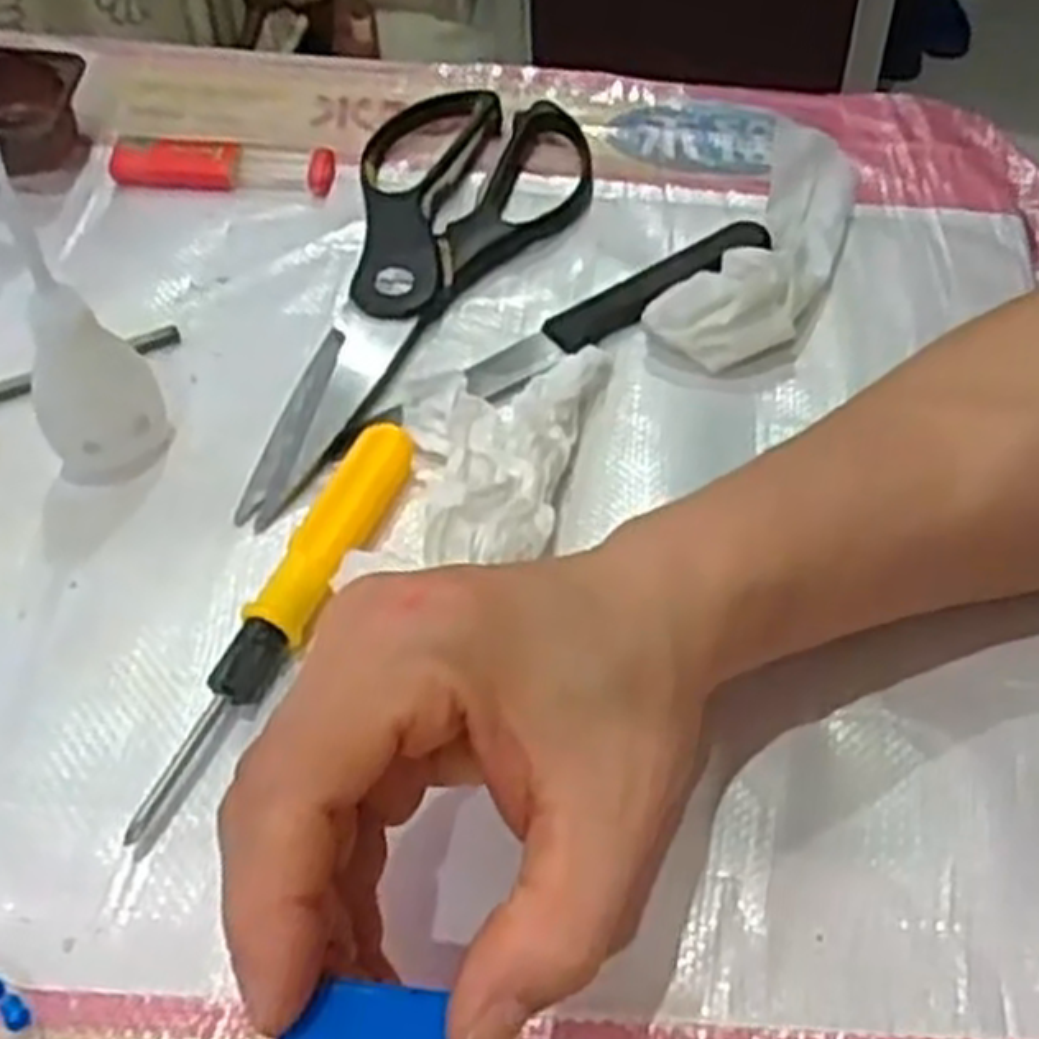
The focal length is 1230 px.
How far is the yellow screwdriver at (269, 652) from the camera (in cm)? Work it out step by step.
Opposite edges: (405, 428), (125, 849)
True size parallel to the image plane ≈ 14.5 cm
Size in the image = √((405 - 125)² + (849 - 428)²) = 506 px
Distance = focal length × true size / size in the image = 1230 × 14.5 / 506 = 35.2 cm
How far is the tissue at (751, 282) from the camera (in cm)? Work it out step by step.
Opposite edges: (846, 156), (691, 370)
True size parallel to the image plane ≈ 9.8 cm
Size in the image = √((846 - 691)² + (370 - 156)²) = 264 px
Distance = focal length × true size / size in the image = 1230 × 9.8 / 264 = 45.7 cm
